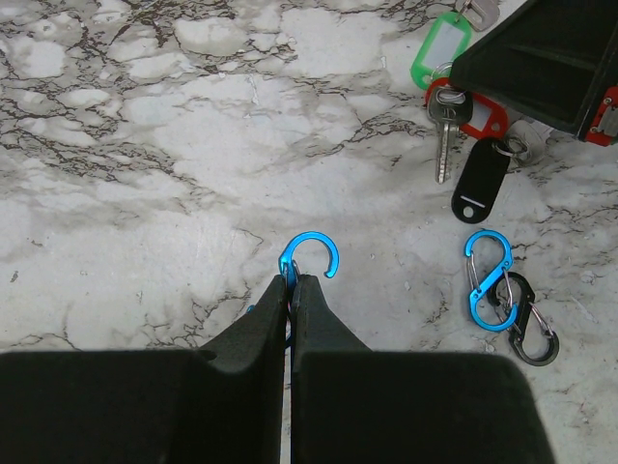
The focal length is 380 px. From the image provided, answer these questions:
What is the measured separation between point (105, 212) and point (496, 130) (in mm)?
214

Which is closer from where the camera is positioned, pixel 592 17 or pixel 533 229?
pixel 592 17

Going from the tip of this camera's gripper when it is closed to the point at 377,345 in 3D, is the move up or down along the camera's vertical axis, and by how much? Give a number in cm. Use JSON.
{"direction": "down", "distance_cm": 3.7}

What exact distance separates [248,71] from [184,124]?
0.149 feet

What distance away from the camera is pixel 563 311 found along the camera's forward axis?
0.20 metres

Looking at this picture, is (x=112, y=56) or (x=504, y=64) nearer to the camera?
(x=504, y=64)

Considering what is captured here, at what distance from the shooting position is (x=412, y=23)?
0.21 metres

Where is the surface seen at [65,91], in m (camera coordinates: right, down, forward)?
(-0.133, -0.079, 0.202)

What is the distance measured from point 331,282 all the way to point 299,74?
0.376ft

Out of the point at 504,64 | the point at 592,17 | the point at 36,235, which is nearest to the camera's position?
the point at 592,17

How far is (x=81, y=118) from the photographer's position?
0.20 meters

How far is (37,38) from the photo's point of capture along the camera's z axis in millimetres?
204

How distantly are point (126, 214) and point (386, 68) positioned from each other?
0.16 meters

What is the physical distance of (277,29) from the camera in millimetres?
210

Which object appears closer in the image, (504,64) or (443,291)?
(504,64)

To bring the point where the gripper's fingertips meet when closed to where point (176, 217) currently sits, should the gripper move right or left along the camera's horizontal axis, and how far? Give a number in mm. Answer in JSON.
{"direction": "left", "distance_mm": 64}

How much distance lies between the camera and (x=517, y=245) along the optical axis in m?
0.20

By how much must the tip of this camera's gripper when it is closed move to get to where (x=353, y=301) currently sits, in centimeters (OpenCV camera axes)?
(2.9, 1.5, 4.7)

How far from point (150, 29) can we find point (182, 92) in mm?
41

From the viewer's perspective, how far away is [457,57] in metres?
0.20

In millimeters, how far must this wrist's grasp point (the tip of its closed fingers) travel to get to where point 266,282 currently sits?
50

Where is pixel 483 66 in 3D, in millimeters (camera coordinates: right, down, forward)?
(82, -82, 179)

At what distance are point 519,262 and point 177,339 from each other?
0.18 m

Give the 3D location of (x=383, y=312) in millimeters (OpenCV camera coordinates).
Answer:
(37, 39, 197)

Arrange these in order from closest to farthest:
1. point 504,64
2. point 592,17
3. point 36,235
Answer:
point 592,17, point 504,64, point 36,235

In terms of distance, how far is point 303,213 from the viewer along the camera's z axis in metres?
0.20

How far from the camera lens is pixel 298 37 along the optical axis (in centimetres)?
21.0
